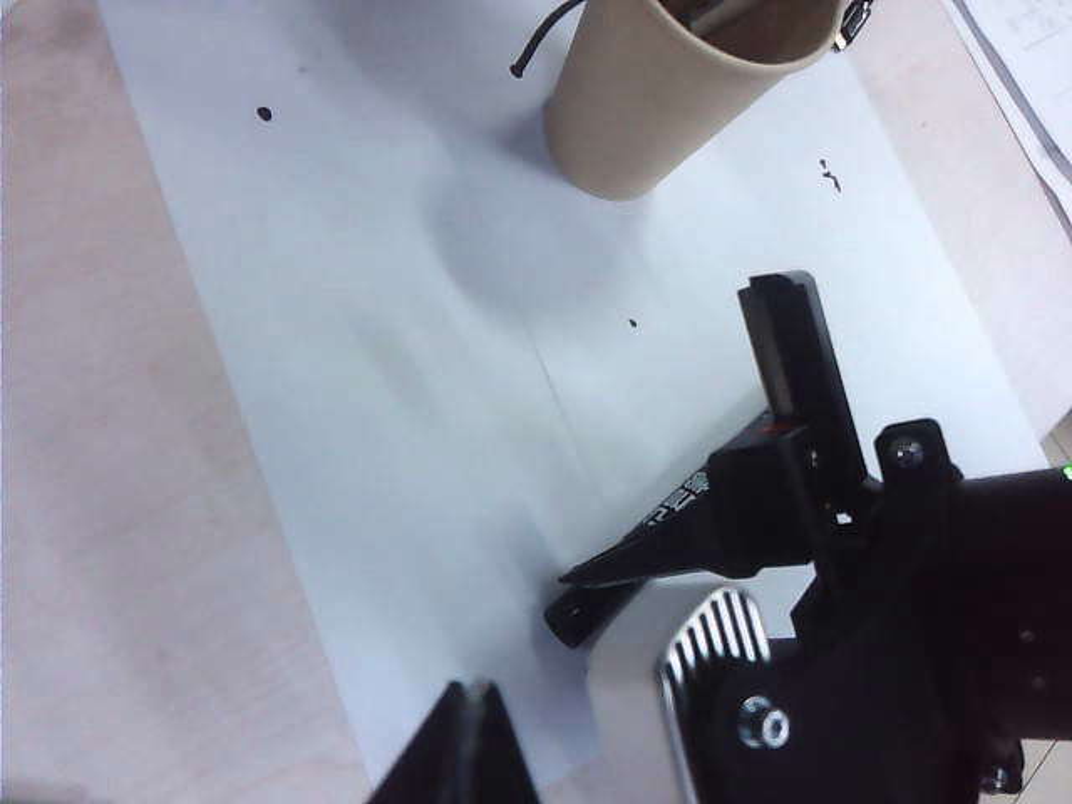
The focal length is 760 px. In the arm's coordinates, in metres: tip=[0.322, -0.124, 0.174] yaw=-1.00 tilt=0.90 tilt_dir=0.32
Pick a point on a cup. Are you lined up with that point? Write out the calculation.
Cup: pixel (649, 87)
Going straight down, the gripper lands at: (364, 689)
Offset right in the image: about 0.058 m
Offset up in the image: about 0.172 m
Image right, in the arm's axes = (cos(yaw), sin(yaw)) = (cos(-1.00), sin(-1.00)) = (0.540, -0.841)
Image up, in the arm's axes = (-sin(yaw), cos(yaw)) = (0.841, 0.540)
Move = offset right * image right + offset up * image up = 0.058 * (0.540, -0.841) + 0.172 * (0.841, 0.540) = (0.176, 0.044) m
Target = tip + move = (0.322, -0.124) + (0.176, 0.044) = (0.498, -0.080) m
Length of the move = sqrt(0.176^2 + 0.044^2) = 0.181 m
Lined up (within 0.02 m)? 0.181 >= 0.02, so no
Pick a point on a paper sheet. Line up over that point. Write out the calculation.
Paper sheet: pixel (463, 414)
Going straight down, the gripper lands at: (364, 689)
Offset right in the image: about 0.023 m
Offset up in the image: about 0.087 m
Image right, in the arm's axes = (cos(yaw), sin(yaw)) = (cos(-1.00), sin(-1.00)) = (0.540, -0.841)
Image up, in the arm's axes = (-sin(yaw), cos(yaw)) = (0.841, 0.540)
Move = offset right * image right + offset up * image up = 0.023 * (0.540, -0.841) + 0.087 * (0.841, 0.540) = (0.086, 0.028) m
Target = tip + move = (0.322, -0.124) + (0.086, 0.028) = (0.408, -0.096) m
Length of the move = sqrt(0.086^2 + 0.028^2) = 0.090 m
Lined up to begin with (within 0.02 m)? 0.090 >= 0.02, so no
